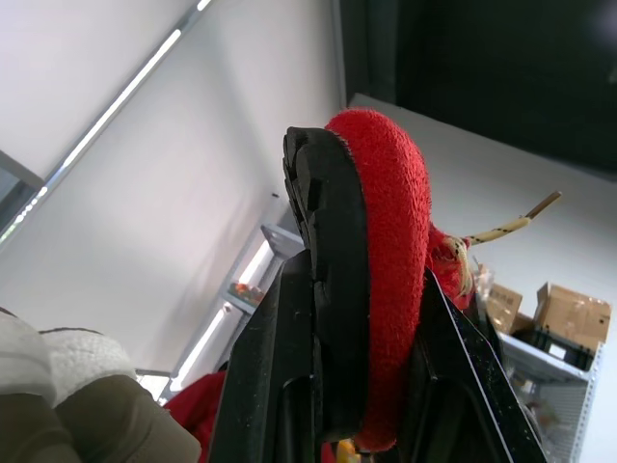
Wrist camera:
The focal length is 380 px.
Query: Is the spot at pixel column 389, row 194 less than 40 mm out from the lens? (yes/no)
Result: no
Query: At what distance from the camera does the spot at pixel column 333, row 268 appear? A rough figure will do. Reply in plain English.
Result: The distance from the camera to the spot at pixel column 333, row 268 is 66 mm.
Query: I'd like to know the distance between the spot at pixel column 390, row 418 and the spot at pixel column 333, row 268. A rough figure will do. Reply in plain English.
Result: From the spot at pixel column 390, row 418 to the spot at pixel column 333, row 268 it is 29 mm.
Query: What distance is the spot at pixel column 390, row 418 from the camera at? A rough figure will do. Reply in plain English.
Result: The scene depth at the spot at pixel column 390, row 418 is 68 mm.
